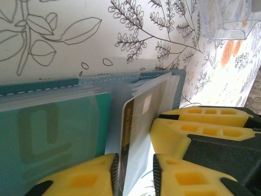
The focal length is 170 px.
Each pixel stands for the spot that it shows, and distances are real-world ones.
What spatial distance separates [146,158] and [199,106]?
2.45 inches

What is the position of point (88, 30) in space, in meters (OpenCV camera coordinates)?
(-0.019, -0.030, 0.074)

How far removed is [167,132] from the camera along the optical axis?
0.107 m

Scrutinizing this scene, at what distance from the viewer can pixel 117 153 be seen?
9.1 centimetres

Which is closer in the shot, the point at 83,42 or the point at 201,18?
the point at 83,42

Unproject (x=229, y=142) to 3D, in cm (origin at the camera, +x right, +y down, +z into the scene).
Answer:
(5.0, 2.2, 8.4)

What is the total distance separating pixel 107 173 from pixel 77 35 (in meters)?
0.059

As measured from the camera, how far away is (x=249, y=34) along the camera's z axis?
27.3 centimetres

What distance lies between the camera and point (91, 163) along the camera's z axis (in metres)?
0.077

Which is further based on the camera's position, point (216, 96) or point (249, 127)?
point (216, 96)

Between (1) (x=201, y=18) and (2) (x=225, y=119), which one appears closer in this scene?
(2) (x=225, y=119)

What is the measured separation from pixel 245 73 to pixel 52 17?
40.5 cm

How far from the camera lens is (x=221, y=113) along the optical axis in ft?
0.413

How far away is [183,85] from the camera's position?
0.153m

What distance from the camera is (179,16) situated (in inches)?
4.67

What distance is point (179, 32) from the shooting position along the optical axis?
0.413 feet

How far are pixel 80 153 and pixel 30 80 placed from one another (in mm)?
40

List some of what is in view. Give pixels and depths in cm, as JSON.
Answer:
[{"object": "card holder", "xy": [49, 130], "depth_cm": 6.6}]
